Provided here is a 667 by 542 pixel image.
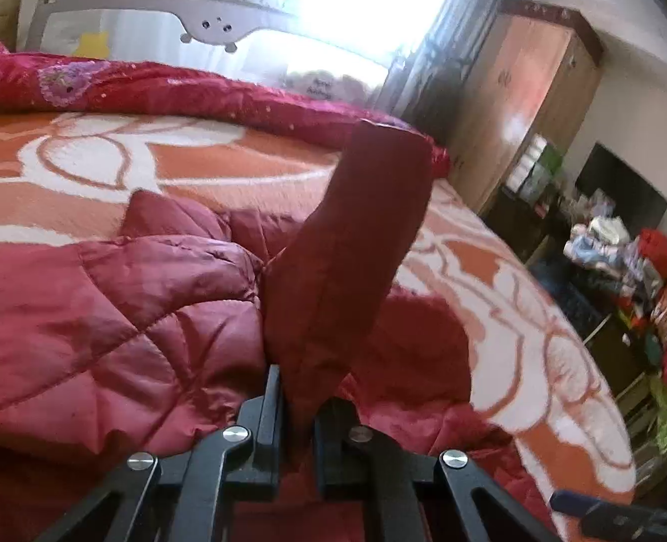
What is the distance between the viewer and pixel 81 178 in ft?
1.122

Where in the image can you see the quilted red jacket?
[76,327]

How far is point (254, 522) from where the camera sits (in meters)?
0.124

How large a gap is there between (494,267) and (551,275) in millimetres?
1213

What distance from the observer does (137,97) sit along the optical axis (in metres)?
0.584

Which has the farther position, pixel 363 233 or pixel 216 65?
pixel 216 65

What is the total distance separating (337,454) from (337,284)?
0.046 m

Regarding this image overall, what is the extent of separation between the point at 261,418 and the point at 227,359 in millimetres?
58

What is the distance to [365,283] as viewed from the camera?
86mm

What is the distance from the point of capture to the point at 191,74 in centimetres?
72.8

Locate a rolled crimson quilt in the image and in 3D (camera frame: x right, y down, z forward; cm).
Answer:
(151, 86), at (-45.2, -49.8, 60.3)

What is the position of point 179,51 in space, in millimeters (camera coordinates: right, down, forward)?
(-628, -985, 982)

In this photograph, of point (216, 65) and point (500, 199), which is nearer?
point (216, 65)

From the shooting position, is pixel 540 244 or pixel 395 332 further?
pixel 540 244

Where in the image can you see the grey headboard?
(216, 21)

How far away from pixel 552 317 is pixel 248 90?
3.219 feet

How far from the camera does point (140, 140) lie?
0.499m

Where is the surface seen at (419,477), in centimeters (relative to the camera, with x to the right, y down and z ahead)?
(2.3, 4.9, 6.2)

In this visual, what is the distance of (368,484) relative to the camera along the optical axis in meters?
0.059

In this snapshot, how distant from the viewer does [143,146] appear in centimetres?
48.2
